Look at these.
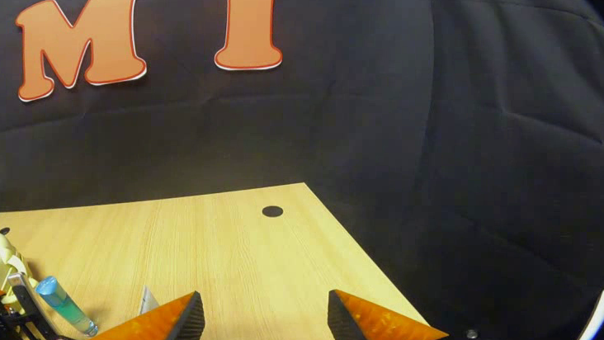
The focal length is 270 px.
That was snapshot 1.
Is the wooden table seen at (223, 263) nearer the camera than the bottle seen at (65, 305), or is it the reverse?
The bottle, by the look of it.
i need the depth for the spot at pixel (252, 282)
Around 40.0 centimeters.
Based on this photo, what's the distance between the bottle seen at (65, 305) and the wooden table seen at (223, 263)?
It comes to 29.3 centimeters.
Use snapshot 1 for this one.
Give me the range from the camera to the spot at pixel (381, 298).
Approximately 37.3 centimeters.
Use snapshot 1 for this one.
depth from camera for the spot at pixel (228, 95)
58.7 centimeters, roughly.
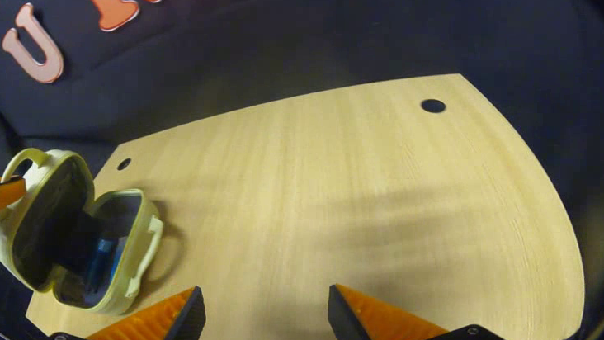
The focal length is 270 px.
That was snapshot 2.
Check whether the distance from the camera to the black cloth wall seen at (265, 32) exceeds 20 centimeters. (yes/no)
Yes
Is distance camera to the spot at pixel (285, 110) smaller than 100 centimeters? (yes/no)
Yes
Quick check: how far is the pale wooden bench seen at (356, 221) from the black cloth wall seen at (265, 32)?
Straight line: 44.0 centimeters.
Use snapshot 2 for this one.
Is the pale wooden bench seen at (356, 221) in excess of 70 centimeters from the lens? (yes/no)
No
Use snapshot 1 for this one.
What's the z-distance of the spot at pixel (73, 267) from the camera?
Roughly 34.6 centimeters from the viewpoint.
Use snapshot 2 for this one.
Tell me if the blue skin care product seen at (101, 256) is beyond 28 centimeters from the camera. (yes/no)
Yes
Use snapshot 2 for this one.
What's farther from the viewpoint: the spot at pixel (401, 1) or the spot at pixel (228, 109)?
I'd go with the spot at pixel (228, 109).
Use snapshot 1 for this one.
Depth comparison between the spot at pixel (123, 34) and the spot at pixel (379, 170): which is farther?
It's the spot at pixel (379, 170).
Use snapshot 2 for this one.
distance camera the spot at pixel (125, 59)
Close to 48.2 centimeters.
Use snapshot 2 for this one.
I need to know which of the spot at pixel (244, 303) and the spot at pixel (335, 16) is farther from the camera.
That would be the spot at pixel (335, 16).
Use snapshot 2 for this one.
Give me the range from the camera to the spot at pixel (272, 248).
Roughly 35.0 centimeters.
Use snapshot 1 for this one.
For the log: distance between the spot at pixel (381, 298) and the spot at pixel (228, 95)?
About 57.3 centimeters.
